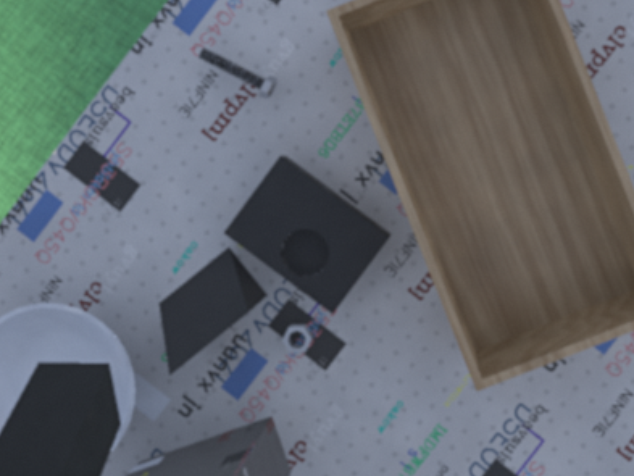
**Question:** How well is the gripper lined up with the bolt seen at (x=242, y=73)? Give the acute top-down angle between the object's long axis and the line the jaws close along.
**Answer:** 27 deg

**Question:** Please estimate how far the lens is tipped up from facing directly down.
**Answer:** 9 deg

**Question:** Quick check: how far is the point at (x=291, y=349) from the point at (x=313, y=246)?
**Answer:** 2.6 in

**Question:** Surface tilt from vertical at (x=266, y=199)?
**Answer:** 90 deg

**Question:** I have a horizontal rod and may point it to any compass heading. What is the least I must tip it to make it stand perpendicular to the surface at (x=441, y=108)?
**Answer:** 90 deg

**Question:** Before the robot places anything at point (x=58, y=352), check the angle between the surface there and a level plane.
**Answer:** 0 deg

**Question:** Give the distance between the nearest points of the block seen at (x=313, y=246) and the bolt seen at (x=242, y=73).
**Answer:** 1.5 in

